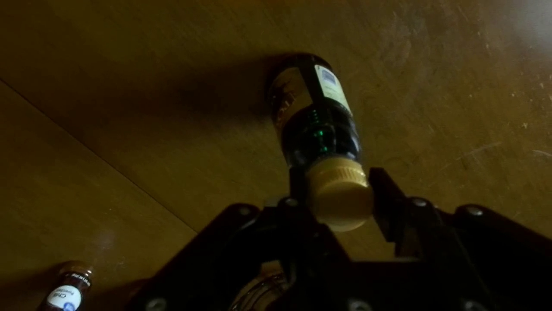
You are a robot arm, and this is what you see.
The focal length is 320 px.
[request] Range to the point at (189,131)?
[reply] It's about 36.1 cm away.
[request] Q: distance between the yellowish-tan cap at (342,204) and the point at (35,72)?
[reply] Estimated: 34.2 cm.
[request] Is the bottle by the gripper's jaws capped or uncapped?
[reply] It is capped.
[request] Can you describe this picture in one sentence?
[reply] A black gripper is at a small dark bottle with a tan cap on a brown, wood-like surface, with another small bottle at the lower left.
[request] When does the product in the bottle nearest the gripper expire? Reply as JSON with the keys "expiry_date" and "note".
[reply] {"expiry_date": null, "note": "The photo doesn't show an expiry date, so it can't be told."}
